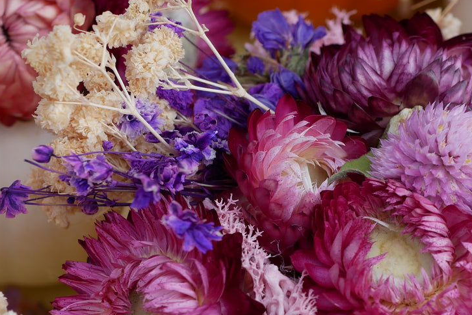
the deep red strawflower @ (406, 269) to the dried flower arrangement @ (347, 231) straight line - 1.4 cm
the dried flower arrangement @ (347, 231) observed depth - 18.0 cm
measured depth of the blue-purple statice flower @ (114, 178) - 20.0 cm
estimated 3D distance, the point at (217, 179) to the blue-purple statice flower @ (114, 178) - 2.1 cm
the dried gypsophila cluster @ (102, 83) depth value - 18.6 cm
